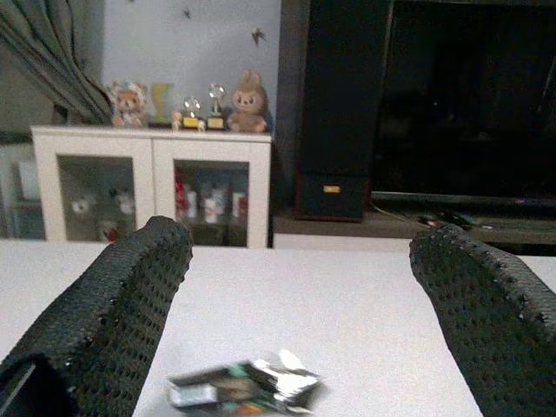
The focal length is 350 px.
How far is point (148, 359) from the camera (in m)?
0.078
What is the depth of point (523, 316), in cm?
6.4
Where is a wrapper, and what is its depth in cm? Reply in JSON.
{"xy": [244, 386], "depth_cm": 30.0}
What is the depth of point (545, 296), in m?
0.065
